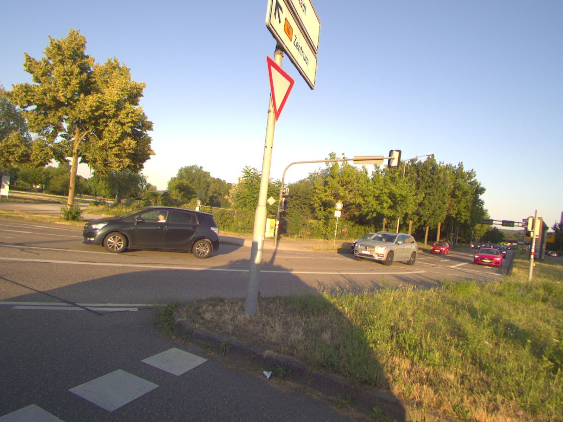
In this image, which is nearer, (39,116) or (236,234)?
(39,116)

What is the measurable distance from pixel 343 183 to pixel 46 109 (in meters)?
23.7

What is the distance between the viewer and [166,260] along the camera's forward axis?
1064 centimetres

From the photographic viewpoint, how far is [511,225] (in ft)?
246

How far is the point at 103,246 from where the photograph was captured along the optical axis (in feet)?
34.3

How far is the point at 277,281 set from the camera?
9.03m

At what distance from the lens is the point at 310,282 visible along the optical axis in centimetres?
964

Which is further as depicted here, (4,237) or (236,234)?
(236,234)

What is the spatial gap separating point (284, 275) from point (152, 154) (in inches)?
619

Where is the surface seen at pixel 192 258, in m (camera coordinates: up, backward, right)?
(-1.59, -11.99, -3.10)

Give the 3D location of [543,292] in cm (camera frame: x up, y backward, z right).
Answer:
(-247, -1108, 822)

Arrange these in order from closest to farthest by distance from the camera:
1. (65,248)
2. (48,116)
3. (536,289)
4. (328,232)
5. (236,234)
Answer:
(65,248) → (536,289) → (48,116) → (236,234) → (328,232)

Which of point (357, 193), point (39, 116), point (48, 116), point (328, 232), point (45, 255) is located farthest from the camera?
point (328, 232)

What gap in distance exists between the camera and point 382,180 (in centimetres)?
3395

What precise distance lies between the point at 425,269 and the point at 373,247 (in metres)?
3.24

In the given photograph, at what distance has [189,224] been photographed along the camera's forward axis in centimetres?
1167

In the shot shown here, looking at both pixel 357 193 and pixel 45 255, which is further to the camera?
pixel 357 193

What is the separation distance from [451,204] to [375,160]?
4304 centimetres

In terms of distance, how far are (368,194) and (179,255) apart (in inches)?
964

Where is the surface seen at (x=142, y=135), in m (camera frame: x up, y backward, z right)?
(4.62, -22.06, -8.87)

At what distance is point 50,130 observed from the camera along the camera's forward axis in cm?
1980

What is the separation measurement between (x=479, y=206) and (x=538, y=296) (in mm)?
53950

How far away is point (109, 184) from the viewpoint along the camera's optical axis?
48677mm
